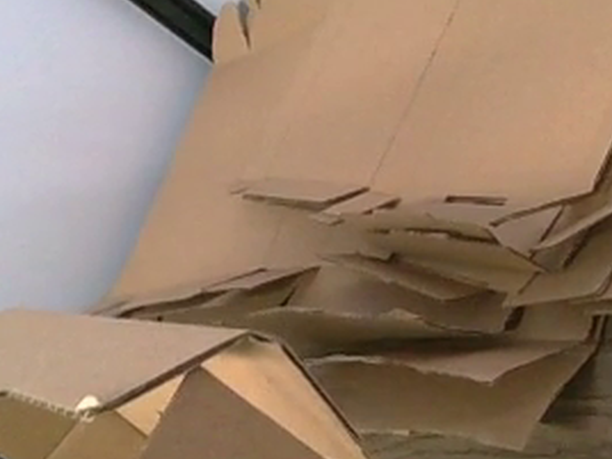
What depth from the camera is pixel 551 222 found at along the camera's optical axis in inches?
15.52

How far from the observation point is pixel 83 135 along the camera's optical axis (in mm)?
859

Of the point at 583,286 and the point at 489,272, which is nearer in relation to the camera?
the point at 583,286

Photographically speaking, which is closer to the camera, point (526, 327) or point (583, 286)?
point (583, 286)

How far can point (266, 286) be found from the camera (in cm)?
58.4

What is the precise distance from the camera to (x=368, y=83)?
24.03 inches

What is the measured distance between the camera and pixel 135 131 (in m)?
0.89

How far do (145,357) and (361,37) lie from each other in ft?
1.73

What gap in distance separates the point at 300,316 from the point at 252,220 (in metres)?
0.24

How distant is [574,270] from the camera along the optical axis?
1.242 ft

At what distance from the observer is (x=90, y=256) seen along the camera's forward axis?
844mm

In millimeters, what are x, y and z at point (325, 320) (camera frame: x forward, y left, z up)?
(426, -10, -44)

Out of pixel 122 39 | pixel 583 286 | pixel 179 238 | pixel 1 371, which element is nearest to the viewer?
pixel 1 371

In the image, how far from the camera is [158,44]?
3.026 feet

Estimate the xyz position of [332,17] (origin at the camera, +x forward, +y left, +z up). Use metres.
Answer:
(0.698, -0.021, 0.160)

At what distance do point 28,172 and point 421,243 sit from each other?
49.1 centimetres

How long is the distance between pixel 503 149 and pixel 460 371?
0.507 feet

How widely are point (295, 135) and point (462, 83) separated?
161 mm

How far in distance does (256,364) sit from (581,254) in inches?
10.75

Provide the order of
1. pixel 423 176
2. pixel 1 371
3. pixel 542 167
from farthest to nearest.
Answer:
pixel 423 176 → pixel 542 167 → pixel 1 371

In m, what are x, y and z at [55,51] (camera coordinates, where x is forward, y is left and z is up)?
(0.856, 0.229, 0.162)

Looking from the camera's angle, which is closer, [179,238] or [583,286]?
[583,286]

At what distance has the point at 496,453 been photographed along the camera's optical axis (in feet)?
1.28
